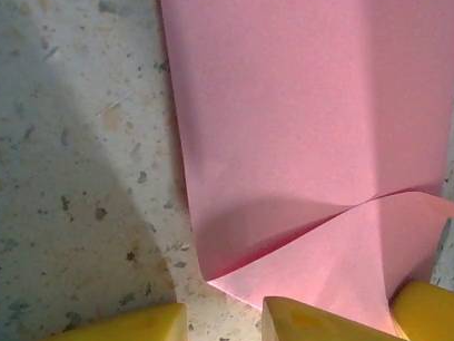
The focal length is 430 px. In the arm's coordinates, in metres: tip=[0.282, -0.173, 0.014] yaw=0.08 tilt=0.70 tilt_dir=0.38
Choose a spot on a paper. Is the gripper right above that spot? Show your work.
Paper: pixel (313, 7)
Going straight down, the gripper lands at: (209, 309)
Offset right in the picture ≈ 0.027 m
Offset up in the picture ≈ 0.064 m
Picture right, in the arm's axes = (cos(yaw), sin(yaw)) = (cos(0.08), sin(0.08)) = (0.997, 0.080)
Picture up, in the arm's axes = (-sin(yaw), cos(yaw)) = (-0.080, 0.997)
Move = offset right × picture right + offset up × picture up = 0.027 × (0.997, 0.080) + 0.064 × (-0.080, 0.997) = (0.022, 0.066) m
Goal = tip + move = (0.282, -0.173) + (0.022, 0.066) = (0.304, -0.107) m
Distance to move = √(0.022² + 0.066²) = 0.070 m
Lined up (within 0.02 m)? 0.070 ≥ 0.02, so no
